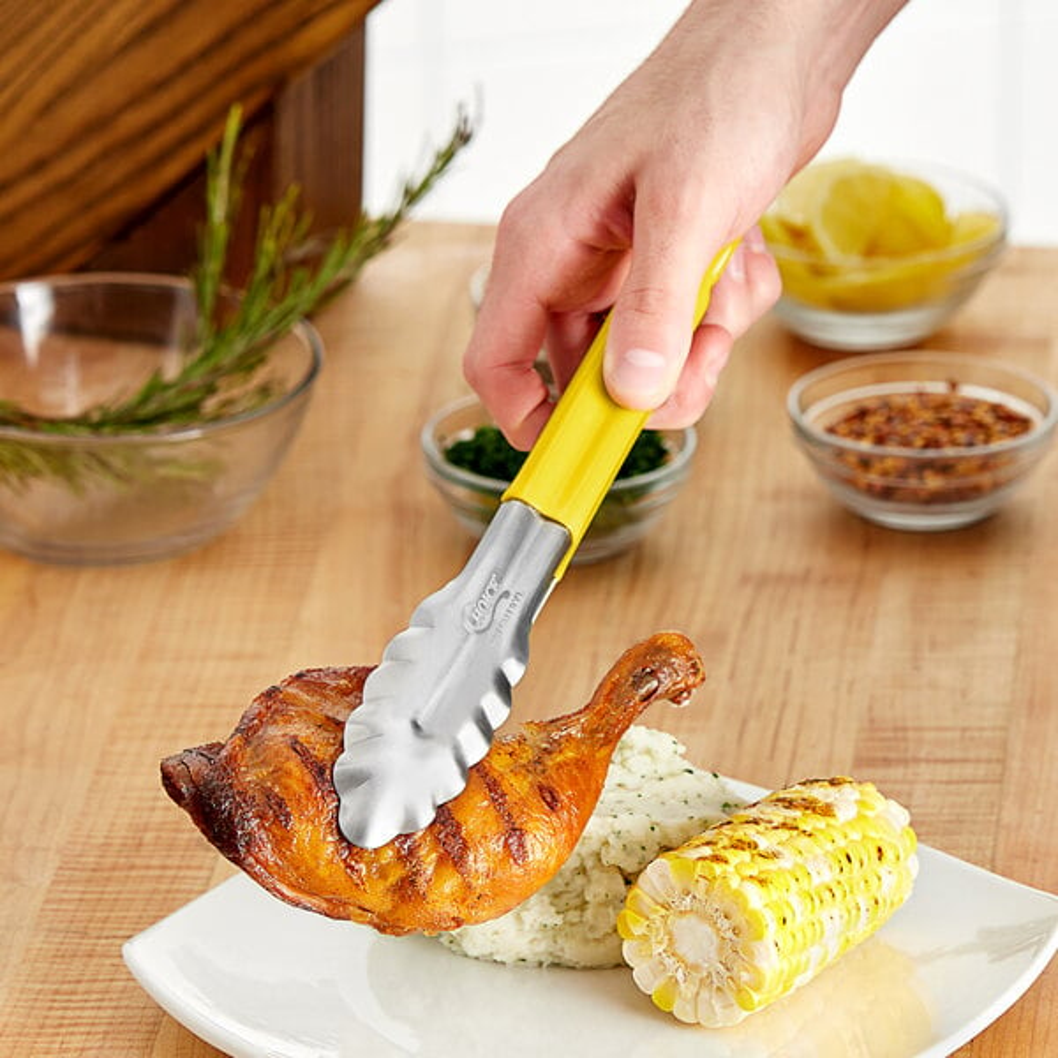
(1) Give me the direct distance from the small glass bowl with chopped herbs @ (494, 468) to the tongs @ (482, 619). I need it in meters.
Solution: 0.305
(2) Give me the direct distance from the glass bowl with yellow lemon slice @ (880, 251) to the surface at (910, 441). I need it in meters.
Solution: 0.176
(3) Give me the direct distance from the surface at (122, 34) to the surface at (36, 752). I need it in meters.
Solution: 0.337
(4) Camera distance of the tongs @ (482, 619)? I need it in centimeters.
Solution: 91.7
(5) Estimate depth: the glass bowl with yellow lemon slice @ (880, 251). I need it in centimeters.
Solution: 140.4
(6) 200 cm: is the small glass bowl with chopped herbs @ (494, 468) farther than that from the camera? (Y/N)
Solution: N
